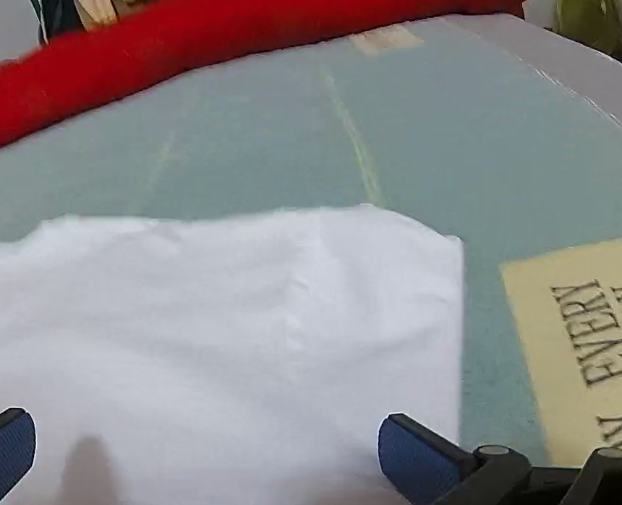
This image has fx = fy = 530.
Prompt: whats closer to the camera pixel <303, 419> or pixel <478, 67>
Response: Pixel <303, 419> sits closer.

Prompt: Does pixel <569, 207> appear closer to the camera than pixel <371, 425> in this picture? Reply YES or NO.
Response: NO

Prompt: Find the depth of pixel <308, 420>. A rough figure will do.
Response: Roughly 17 centimetres.

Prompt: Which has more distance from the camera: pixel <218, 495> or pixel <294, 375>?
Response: Pixel <294, 375> is deeper.

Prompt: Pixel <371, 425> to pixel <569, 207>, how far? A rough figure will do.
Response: I get 18 centimetres.

